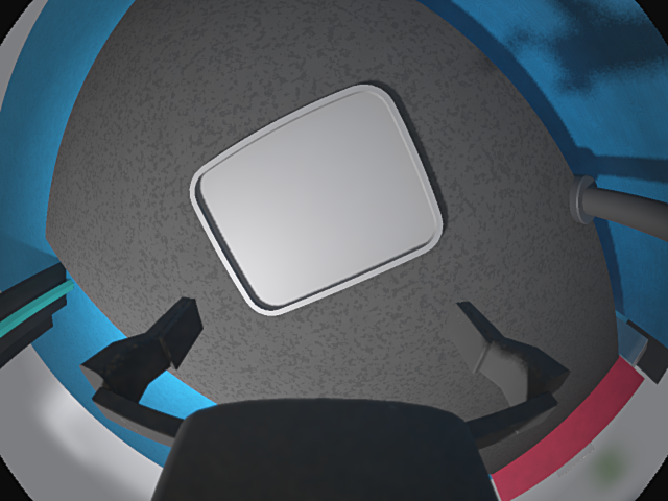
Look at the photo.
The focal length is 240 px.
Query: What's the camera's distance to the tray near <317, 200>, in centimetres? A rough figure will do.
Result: 28 centimetres
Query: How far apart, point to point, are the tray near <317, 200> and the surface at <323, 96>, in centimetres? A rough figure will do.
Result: 13 centimetres
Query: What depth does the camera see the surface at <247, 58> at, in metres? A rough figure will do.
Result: 0.23 metres
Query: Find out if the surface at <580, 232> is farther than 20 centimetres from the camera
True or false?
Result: True
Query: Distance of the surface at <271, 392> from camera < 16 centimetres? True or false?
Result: False
